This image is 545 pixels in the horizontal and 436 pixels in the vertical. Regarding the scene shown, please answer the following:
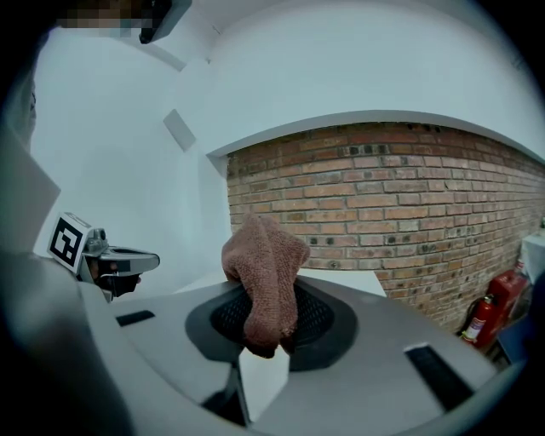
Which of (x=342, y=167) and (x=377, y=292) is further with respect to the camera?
(x=342, y=167)

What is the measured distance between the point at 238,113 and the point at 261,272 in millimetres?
757

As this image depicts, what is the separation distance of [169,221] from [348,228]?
33.55 inches

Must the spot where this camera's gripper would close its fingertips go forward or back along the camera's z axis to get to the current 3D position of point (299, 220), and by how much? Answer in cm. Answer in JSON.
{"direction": "forward", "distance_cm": 52.7}

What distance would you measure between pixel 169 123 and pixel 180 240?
67.0cm

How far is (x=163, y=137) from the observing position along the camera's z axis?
0.55 metres

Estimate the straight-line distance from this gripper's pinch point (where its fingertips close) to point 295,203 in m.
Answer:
0.55

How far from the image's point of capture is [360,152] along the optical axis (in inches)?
19.46

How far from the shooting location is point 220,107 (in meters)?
0.59

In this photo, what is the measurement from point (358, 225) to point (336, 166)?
287 millimetres

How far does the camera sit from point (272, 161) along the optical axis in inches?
26.12

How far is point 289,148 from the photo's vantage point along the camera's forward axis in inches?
24.48

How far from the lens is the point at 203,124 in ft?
2.08

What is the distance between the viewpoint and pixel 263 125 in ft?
1.68

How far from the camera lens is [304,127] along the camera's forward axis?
507mm

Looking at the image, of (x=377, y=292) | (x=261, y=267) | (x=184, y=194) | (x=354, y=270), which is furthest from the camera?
(x=184, y=194)

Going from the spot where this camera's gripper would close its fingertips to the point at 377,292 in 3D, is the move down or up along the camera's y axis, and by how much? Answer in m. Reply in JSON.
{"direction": "down", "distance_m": 0.234}

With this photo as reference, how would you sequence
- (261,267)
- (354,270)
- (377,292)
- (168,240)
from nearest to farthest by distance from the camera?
(261,267), (377,292), (168,240), (354,270)

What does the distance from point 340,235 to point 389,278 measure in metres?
0.35

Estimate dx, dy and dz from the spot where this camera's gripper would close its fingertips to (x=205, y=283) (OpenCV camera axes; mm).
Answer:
(-320, 269, 421)

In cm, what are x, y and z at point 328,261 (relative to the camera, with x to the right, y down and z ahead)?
(26.2, 22.6, 59.1)

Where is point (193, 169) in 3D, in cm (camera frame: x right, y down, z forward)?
(-45.4, -25.8, 63.3)

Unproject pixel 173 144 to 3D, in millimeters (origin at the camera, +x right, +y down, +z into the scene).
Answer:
(-617, -430, 607)

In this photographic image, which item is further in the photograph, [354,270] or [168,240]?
[354,270]

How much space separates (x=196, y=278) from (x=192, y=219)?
313 millimetres

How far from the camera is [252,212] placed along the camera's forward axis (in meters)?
0.74

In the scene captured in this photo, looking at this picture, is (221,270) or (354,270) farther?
(221,270)
